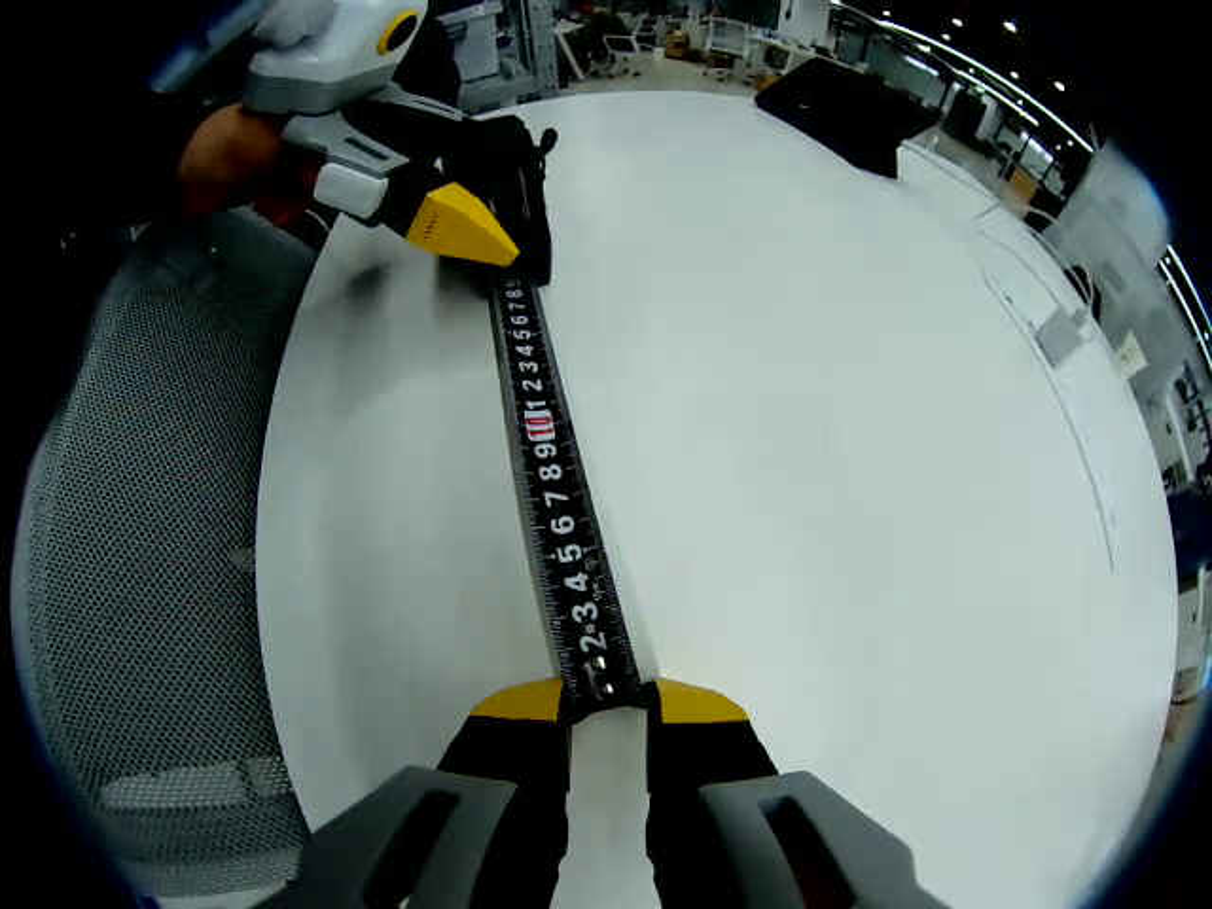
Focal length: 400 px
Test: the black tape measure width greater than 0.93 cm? yep
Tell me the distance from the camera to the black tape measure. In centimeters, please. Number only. 11.3
